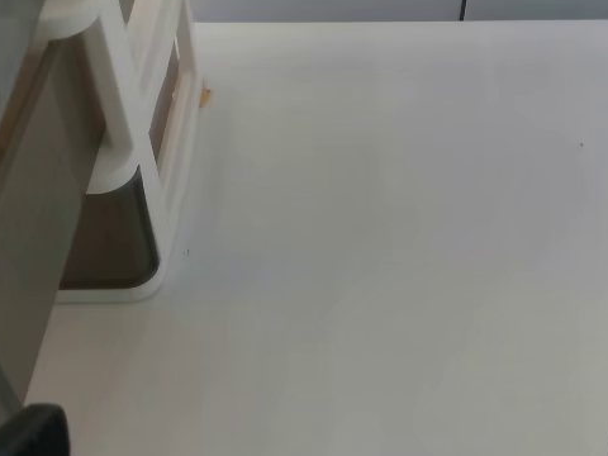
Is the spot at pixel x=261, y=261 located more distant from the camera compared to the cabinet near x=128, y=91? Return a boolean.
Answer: True
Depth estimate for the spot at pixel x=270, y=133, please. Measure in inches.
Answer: Around 21.8 inches
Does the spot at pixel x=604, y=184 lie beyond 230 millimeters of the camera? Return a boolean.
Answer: True
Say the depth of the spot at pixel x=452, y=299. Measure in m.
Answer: Around 0.460 meters
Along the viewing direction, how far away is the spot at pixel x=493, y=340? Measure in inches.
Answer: Around 17.4 inches
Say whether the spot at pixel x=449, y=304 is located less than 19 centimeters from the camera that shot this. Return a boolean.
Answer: False
